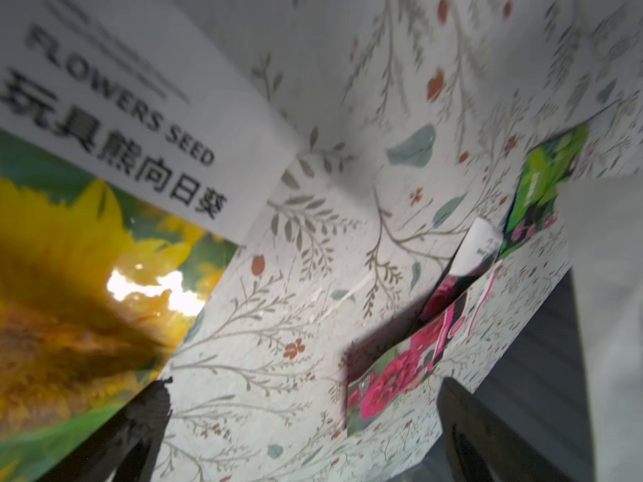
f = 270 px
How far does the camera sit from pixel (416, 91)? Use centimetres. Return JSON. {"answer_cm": 11.6}
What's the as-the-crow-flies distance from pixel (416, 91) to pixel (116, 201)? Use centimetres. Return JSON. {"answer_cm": 11.6}
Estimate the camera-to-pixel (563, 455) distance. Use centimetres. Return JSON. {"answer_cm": 50.4}
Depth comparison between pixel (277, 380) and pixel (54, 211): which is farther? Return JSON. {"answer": "pixel (277, 380)"}
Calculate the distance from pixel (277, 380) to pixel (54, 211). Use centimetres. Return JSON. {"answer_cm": 12.9}
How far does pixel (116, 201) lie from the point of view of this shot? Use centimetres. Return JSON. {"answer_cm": 6.8}
